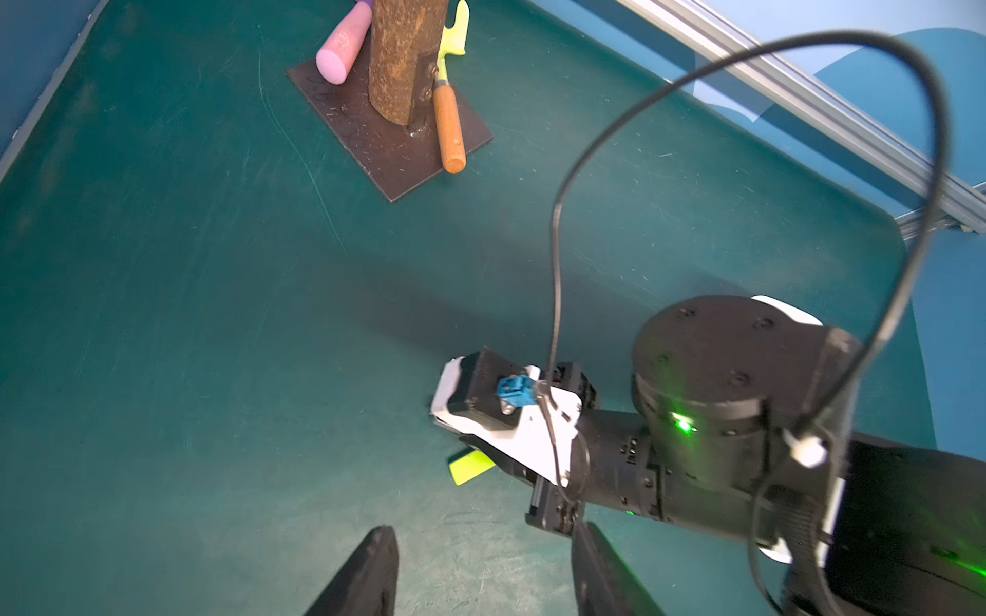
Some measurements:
Aligning the claw with the pink cylinder seen at (337, 54) in the gripper's frame takes 5.0 inches to the left and 5.7 inches up.
Depth aside, aligning with the brown base plate seen at (398, 157) needs a move of 3.3 inches to the left and 2.8 inches up.
